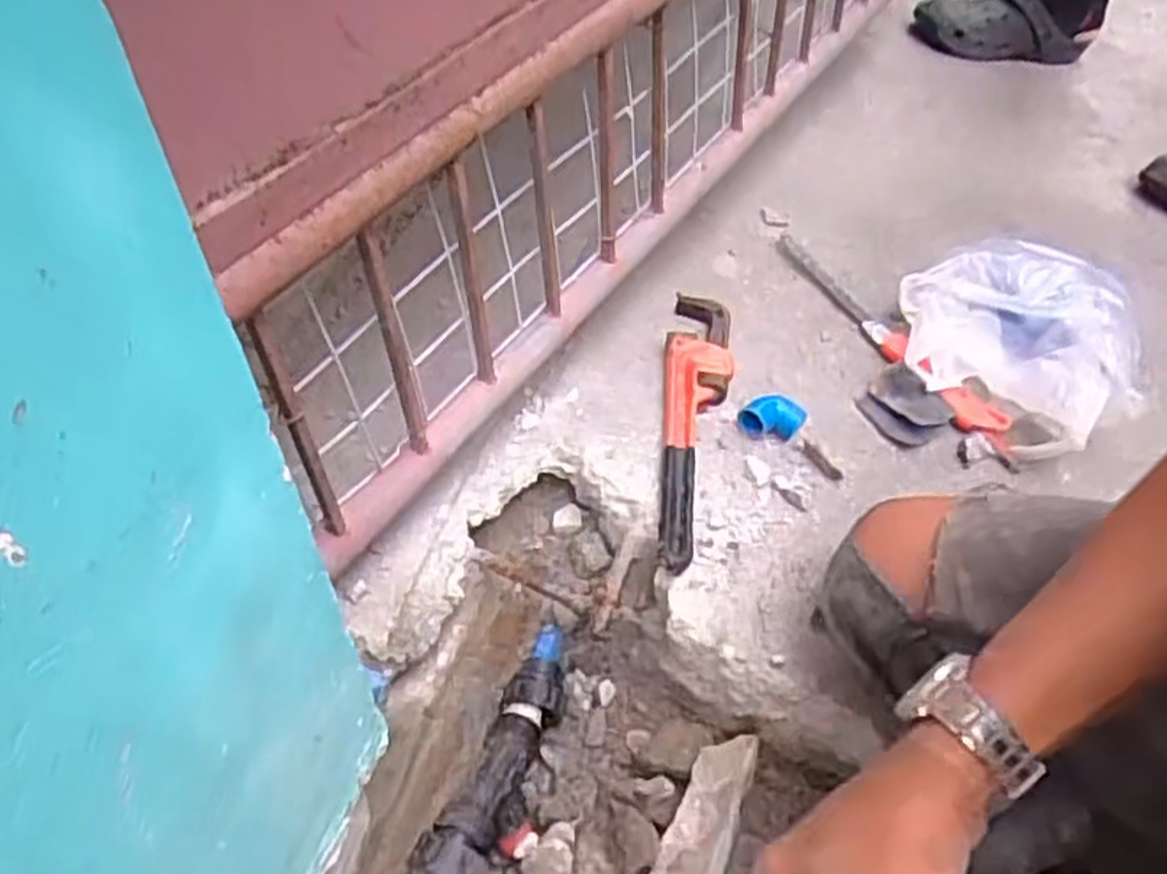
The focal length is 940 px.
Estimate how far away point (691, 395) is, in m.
0.712
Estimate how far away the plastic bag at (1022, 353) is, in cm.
79.5
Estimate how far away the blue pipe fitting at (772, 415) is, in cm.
75.0
